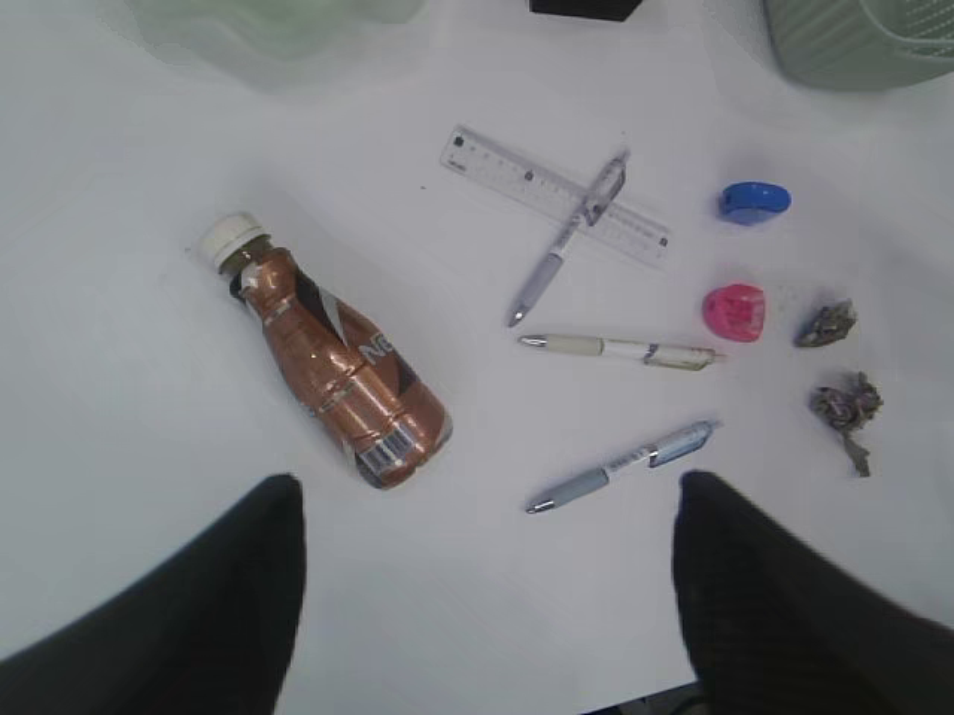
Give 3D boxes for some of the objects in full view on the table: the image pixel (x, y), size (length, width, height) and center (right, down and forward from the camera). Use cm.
1. blue pencil sharpener: [752, 203]; [3.5, 1.9, 3.6]; [18.5, -10.4, 49.9] cm
2. pink plastic object: [734, 312]; [3.8, 3.7, 1.8]; [17.4, -3.0, 49.9] cm

